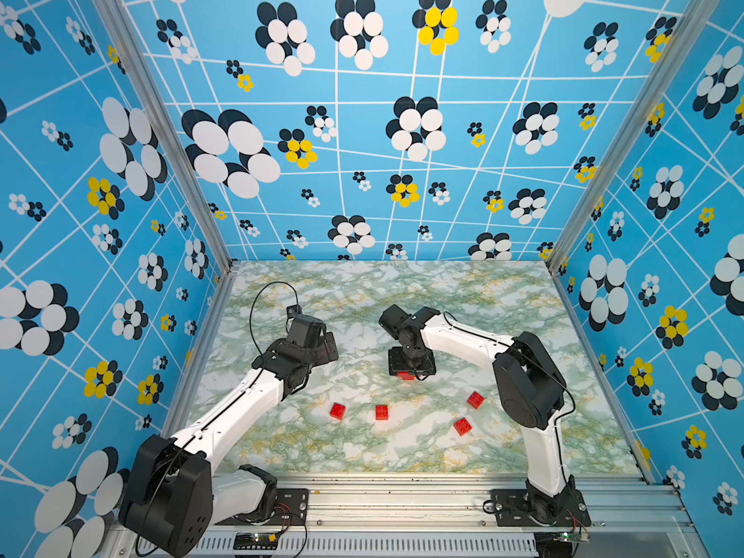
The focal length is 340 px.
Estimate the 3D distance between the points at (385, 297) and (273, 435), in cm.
53.3
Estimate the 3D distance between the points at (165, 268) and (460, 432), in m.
0.877
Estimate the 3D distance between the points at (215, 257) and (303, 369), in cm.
75.6
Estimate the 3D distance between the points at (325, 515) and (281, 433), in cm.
21.3
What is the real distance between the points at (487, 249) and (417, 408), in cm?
63.3
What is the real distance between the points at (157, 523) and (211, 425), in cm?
11.7
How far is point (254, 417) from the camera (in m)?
0.531
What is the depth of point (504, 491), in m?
0.768
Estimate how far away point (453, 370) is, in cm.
96.7
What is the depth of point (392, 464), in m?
0.811
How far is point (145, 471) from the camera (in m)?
0.414
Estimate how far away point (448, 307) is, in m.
1.109
